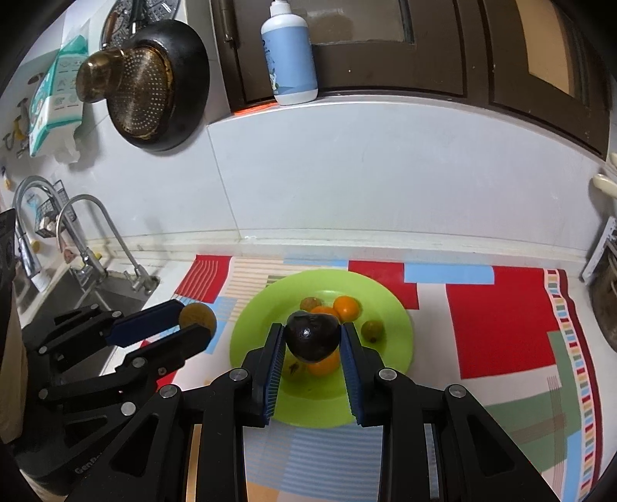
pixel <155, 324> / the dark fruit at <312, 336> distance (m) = 0.102
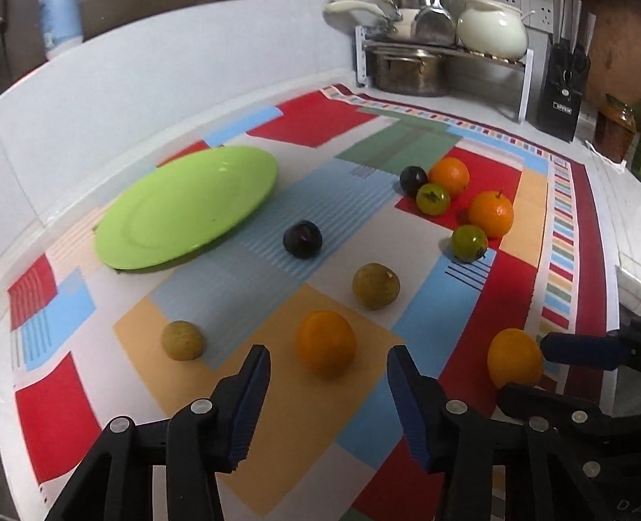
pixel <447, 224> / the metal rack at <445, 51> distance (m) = 0.477
